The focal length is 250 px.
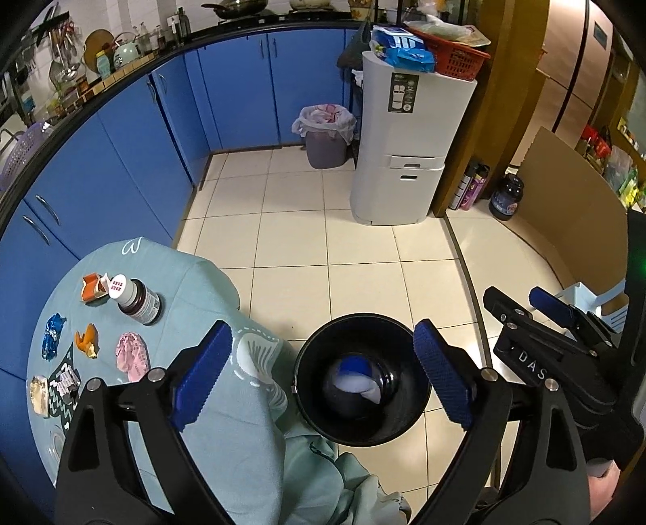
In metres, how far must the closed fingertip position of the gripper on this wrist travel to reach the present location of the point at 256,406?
0.144

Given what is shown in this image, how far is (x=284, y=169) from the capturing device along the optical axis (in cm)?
131.3

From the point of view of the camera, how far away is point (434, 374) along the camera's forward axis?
8.6cm

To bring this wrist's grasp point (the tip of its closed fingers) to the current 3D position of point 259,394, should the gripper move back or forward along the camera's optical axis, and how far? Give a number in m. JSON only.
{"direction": "forward", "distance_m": 0.081}

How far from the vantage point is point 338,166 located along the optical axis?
1.322 meters

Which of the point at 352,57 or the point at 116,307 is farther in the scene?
the point at 352,57

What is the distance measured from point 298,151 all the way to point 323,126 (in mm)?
367

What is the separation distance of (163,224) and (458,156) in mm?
1269

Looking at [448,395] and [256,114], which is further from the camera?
[256,114]

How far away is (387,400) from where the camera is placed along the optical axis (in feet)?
1.668

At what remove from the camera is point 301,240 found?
105.5 cm

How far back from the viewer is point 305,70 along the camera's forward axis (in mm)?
997

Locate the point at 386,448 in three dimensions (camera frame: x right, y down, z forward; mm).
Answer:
(211, 613, 619)

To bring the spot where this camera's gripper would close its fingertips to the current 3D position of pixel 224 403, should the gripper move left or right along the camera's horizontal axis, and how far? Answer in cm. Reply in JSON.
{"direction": "left", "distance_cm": 9.7}

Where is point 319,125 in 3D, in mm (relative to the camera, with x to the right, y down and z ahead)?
(-10, -643, 1070)

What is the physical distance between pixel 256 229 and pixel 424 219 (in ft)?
2.559

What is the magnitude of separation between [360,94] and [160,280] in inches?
45.76

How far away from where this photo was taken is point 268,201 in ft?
3.886

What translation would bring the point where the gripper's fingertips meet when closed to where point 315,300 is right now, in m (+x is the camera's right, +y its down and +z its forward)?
(-0.024, 0.113, 0.779)

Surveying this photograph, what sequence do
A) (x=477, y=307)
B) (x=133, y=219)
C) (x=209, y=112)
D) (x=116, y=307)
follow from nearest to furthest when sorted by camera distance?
(x=116, y=307)
(x=133, y=219)
(x=477, y=307)
(x=209, y=112)

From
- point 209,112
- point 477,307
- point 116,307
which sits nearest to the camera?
point 116,307

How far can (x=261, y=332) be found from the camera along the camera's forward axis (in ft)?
1.058

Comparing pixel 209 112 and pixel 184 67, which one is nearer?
pixel 184 67

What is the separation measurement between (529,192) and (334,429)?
4.473ft

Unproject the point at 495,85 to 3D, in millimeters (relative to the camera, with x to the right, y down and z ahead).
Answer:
(588, -589, 528)

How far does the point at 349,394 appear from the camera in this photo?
1.743 ft

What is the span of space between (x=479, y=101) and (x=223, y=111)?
1275mm
